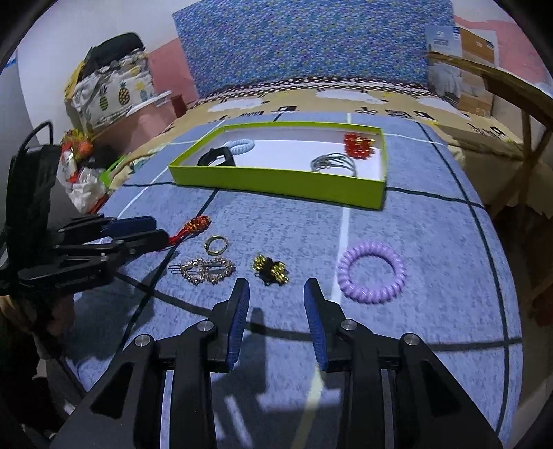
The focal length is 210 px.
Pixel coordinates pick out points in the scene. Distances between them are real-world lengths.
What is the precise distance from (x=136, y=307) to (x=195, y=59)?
66.36 inches

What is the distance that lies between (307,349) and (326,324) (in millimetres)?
51

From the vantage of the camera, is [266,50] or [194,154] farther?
[266,50]

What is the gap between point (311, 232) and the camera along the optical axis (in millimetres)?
185

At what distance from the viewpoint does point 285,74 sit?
113.4 centimetres

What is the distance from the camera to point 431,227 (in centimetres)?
16.3

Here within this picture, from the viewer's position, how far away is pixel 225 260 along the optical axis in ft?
0.57

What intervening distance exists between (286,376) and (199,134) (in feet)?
1.66

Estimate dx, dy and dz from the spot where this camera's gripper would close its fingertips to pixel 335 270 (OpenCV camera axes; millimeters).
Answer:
(44, -7, 26)

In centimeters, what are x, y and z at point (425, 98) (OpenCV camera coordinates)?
(83.2, -74.1, 78.0)

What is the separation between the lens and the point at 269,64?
1093 millimetres

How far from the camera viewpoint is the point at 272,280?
0.518 feet

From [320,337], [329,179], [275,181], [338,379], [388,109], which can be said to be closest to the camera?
[320,337]

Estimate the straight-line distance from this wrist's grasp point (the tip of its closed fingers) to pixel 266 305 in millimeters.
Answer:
23

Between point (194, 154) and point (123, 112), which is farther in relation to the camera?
point (123, 112)

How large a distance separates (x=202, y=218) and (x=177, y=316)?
10.3 centimetres

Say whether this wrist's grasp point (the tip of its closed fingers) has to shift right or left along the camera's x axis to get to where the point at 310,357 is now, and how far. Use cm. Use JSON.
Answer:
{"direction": "right", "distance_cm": 2.1}

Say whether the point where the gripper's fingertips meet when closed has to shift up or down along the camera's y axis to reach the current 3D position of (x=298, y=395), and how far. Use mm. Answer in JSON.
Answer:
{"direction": "down", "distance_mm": 60}

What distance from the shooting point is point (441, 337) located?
9.8cm

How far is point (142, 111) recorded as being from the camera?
2.716 ft

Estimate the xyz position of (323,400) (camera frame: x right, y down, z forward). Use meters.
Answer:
(0.028, 0.098, 0.092)

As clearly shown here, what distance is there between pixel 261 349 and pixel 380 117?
0.46 meters

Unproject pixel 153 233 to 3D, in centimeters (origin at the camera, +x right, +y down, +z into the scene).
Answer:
(-10.6, 0.2, 16.5)

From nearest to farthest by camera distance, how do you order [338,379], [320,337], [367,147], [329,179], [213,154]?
[320,337] < [338,379] < [329,179] < [367,147] < [213,154]

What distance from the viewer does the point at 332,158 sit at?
0.24m

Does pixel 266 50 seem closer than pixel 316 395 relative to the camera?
No

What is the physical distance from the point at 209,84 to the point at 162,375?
170.2cm
